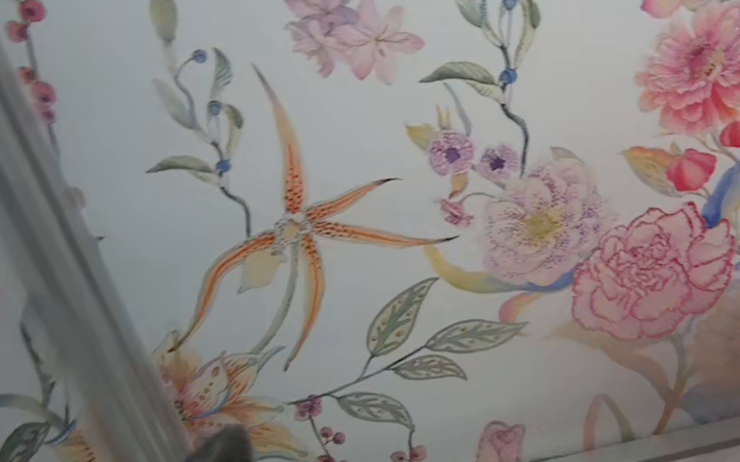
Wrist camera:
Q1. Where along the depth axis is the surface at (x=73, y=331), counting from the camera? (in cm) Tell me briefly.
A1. The surface at (x=73, y=331) appears at a camera distance of 60 cm.

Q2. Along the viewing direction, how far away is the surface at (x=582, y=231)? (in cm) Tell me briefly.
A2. Along the camera's viewing axis, the surface at (x=582, y=231) is 55 cm out.

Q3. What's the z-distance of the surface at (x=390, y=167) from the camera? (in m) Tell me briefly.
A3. Looking through the camera, the surface at (x=390, y=167) is about 0.54 m away.

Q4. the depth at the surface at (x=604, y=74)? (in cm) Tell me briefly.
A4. The range from the camera to the surface at (x=604, y=74) is 48 cm.

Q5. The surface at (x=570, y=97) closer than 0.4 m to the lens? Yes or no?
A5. No.

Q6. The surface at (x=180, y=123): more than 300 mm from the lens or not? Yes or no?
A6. Yes.

